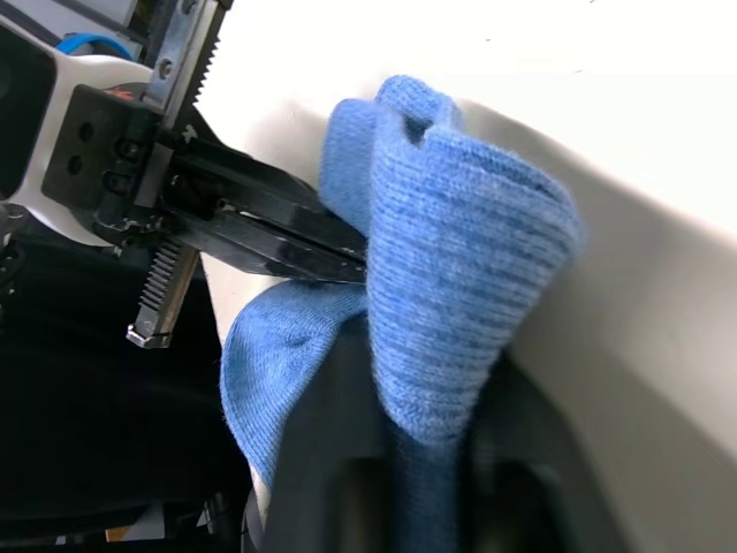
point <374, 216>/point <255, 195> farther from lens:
point <255, 195>
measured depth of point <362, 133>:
100 mm
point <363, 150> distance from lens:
100 mm
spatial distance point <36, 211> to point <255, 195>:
71 mm
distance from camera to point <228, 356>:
117 mm
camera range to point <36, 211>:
138 mm
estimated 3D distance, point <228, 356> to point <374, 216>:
71 mm
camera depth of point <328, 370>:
70 mm
